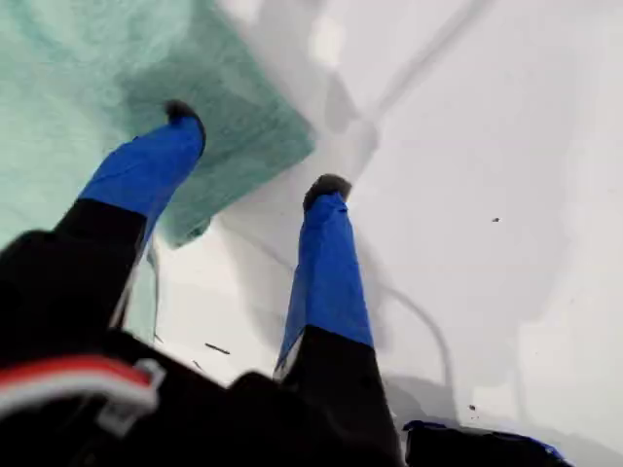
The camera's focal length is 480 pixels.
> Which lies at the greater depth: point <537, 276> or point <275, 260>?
The farther one is point <275, 260>.
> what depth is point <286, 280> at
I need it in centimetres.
It's roughly 25.6 cm from the lens.
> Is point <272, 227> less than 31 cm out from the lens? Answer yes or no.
yes
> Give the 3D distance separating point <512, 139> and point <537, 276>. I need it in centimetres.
Somewhere around 6.3 cm.
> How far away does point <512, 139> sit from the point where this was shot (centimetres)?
Its depth is about 17.2 cm.
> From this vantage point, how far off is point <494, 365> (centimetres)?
It's roughly 23.2 cm from the lens.
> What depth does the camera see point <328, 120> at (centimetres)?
19.0 cm from the camera.
